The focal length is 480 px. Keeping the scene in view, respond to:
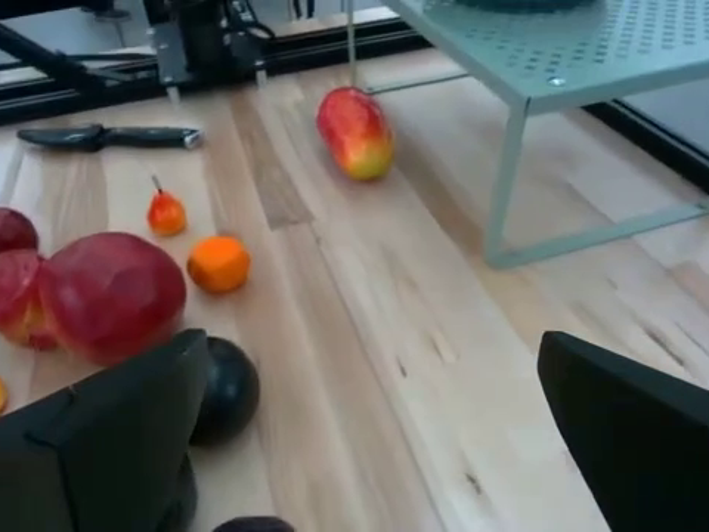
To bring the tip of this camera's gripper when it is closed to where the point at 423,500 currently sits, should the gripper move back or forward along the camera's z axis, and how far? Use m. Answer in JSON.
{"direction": "forward", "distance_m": 0.134}

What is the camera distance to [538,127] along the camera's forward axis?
499 millimetres

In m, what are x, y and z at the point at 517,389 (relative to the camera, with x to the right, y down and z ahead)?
(0.096, 0.073, 0.288)

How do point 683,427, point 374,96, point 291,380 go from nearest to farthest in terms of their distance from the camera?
1. point 683,427
2. point 291,380
3. point 374,96

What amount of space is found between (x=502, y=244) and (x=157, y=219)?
10.69 inches

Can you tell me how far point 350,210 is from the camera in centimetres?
40.8

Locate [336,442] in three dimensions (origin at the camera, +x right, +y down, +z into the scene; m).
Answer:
(-0.010, 0.098, 0.265)

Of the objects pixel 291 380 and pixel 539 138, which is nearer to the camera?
pixel 291 380

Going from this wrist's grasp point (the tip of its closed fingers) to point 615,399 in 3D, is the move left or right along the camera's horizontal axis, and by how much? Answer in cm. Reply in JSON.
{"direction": "right", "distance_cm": 3.9}

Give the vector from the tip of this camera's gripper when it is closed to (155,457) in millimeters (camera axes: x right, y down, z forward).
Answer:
(-40, 14, -28)

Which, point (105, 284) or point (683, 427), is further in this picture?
point (105, 284)

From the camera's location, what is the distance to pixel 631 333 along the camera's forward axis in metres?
0.316

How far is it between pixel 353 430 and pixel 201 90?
0.469 metres

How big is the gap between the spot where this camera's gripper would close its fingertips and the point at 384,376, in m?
0.192

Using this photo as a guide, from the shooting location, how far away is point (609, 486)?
8.7 cm

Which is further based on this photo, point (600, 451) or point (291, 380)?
point (291, 380)

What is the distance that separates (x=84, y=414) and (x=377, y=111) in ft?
1.312

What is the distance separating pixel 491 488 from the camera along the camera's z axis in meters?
0.248

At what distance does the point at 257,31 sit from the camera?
24.68 inches

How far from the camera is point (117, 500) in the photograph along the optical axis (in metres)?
0.070

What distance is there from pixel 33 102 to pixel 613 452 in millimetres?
641

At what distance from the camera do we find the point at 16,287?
0.281 meters

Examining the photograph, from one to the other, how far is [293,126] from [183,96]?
0.159 m

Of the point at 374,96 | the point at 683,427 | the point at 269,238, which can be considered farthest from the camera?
the point at 374,96

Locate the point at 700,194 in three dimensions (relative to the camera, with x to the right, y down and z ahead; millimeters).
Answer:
(291, -60, 417)

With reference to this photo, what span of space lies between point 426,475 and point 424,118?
1.233ft

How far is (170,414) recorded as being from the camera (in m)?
0.086
